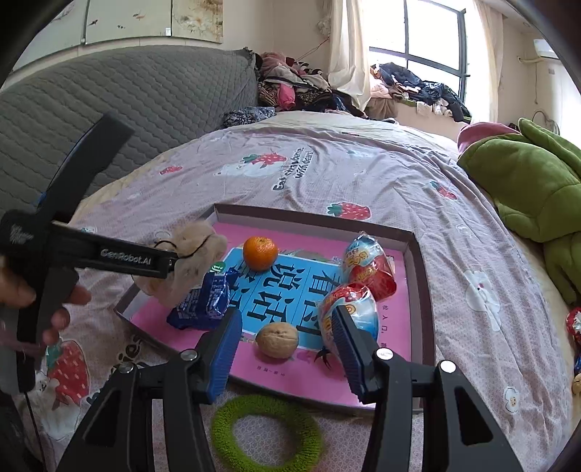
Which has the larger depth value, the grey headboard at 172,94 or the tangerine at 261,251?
grey headboard
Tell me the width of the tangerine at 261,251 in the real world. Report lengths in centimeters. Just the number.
4.0
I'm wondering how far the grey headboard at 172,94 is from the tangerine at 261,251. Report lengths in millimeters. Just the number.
1010
